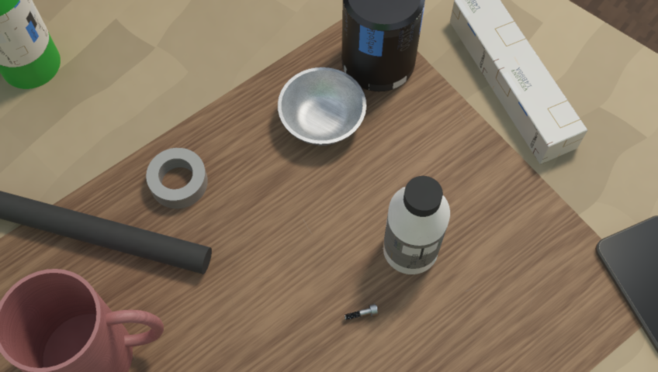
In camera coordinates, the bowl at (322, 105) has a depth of 83.1 centimetres.
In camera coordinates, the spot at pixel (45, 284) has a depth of 66.1 centimetres.
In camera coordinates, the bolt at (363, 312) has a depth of 73.7 centimetres.
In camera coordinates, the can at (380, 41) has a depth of 76.0 centimetres.
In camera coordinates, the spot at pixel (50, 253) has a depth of 77.1 centimetres.
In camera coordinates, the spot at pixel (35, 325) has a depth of 69.8 centimetres.
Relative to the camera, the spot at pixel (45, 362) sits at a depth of 72.4 centimetres.
